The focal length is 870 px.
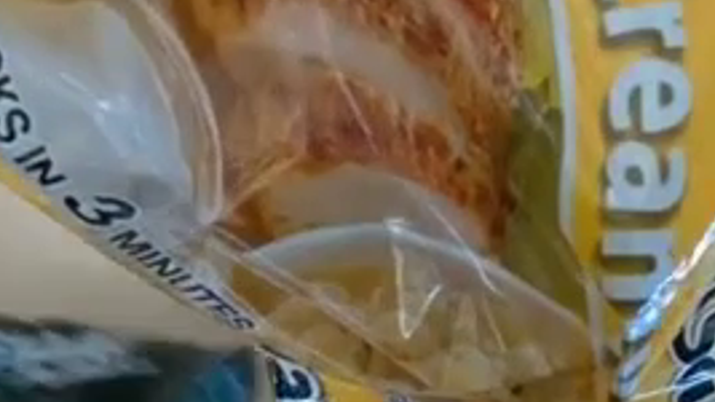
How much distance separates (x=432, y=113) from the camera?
0.306ft

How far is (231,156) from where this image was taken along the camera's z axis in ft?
0.319

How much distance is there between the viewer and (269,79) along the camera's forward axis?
0.316ft

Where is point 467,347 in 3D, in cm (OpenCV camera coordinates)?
(1.2, 1.6, 9.4)

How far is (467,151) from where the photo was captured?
9.3 cm

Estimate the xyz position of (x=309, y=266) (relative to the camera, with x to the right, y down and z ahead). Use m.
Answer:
(-0.005, 0.007, 0.097)

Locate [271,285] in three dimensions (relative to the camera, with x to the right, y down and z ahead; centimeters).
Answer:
(-0.9, 1.0, 9.9)

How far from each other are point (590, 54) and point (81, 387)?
16.1cm

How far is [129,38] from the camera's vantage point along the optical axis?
0.316 feet

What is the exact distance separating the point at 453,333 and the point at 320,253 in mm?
17

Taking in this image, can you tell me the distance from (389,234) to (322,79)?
1.8 cm

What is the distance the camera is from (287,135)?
9.6 centimetres

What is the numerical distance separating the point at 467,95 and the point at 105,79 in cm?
3.8

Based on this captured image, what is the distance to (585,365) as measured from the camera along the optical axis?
3.58 inches

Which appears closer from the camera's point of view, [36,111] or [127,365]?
[36,111]

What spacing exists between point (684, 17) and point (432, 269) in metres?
0.036

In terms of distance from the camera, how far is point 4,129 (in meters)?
0.095

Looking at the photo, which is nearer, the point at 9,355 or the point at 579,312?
the point at 579,312

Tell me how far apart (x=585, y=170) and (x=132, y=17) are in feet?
0.164

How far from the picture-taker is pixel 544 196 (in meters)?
0.091
